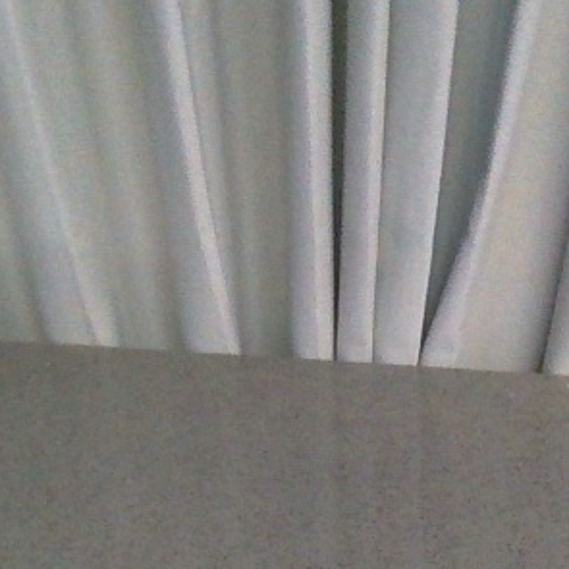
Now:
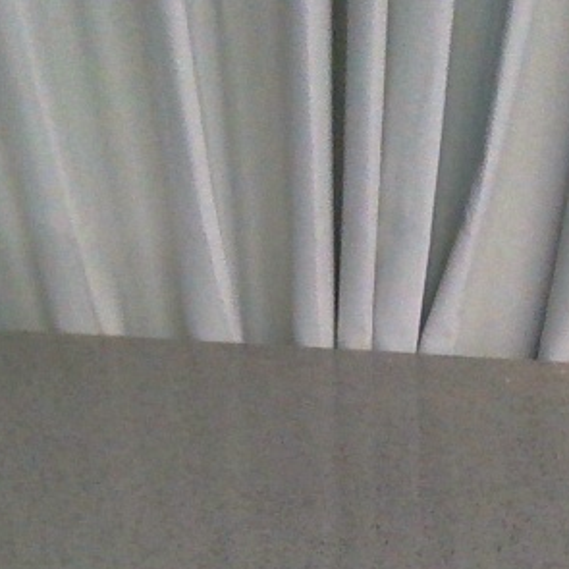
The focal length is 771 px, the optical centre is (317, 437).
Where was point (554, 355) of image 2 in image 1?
[559, 369]
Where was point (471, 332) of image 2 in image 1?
[474, 345]
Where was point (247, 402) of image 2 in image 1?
[244, 417]
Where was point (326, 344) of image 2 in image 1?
[326, 356]
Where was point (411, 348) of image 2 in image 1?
[413, 360]
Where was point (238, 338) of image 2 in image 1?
[235, 350]
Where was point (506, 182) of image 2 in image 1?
[510, 192]
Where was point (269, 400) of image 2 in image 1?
[266, 415]
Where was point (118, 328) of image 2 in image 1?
[112, 339]
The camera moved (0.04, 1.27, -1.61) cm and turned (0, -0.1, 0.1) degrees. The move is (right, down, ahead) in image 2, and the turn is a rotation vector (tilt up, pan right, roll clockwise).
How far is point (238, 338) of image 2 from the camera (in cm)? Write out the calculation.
Match in image 1: (235, 350)
Lens distortion: small
With the camera's turn undone = (235, 350) rotated by (0, 0.1, -0.1) degrees = (236, 350)
Disparity in y = 350 − 338 = 12 px
Pixels from centre = 350 − 437 = -87 px
Depth = (focal length × move down − pixels from centre × move ahead) ÷ disparity = (771 × 1.27 − (-87) × (-1.61)) ÷ 12 = (979.17 − 140.07) ÷ 12 = 839.1 ÷ 12 = 69.9 cm
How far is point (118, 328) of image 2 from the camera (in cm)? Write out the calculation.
Match in image 1: (112, 339)
Lens distortion: small
With the camera's turn undone = (112, 339) rotated by (0, 0.1, -0.1) degrees = (113, 339)
Disparity in y = 339 − 328 = 11 px
Pixels from centre = 339 − 437 = -98 px
Depth = (focal length × move down − pixels from centre × move ahead) ÷ disparity = (771 × 1.27 − (-98) × (-1.61)) ÷ 11 = (979.17 − 157.78) ÷ 11 = 821.39 ÷ 11 = 74.7 cm
